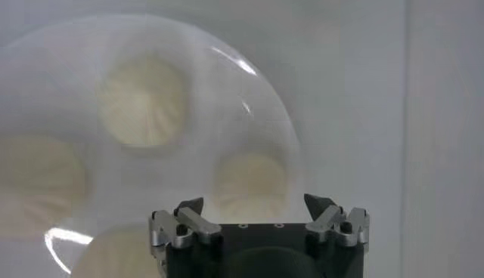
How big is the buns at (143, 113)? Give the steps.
Physical size ≈ 8.8 cm
Edge pixels: (143, 57), (143, 147)
Size in pixels = 147 - 57 = 90 px
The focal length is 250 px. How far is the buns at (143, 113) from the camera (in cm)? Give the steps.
Distance from the camera = focal length × physical size / size in pixels = 250 × 8.8 / 90 = 24.4 cm
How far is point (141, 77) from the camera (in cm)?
24.5
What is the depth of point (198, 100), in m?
0.266
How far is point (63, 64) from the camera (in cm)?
21.9
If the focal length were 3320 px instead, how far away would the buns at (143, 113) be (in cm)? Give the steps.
Distance from the camera = focal length × physical size / size in pixels = 3320 × 8.8 / 90 = 324.6 cm
